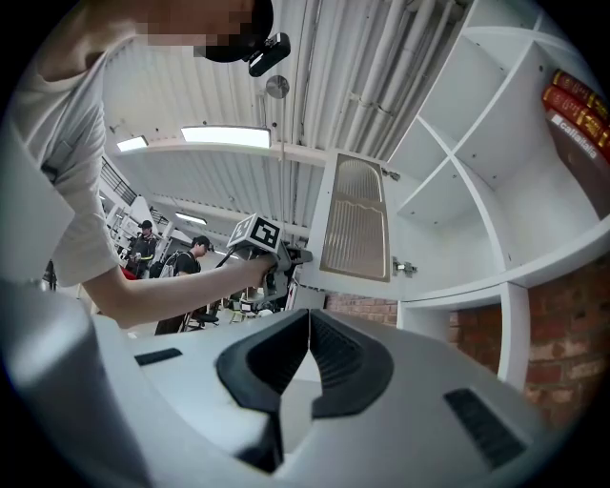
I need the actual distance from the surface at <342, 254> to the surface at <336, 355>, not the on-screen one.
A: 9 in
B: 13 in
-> B
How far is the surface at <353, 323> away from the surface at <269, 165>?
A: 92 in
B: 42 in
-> A
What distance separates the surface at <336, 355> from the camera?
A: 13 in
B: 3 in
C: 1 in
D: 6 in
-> B
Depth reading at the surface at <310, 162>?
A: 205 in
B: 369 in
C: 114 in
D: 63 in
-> D
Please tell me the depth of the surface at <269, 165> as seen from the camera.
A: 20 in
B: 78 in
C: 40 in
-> B
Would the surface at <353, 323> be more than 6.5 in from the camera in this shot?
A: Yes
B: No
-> B
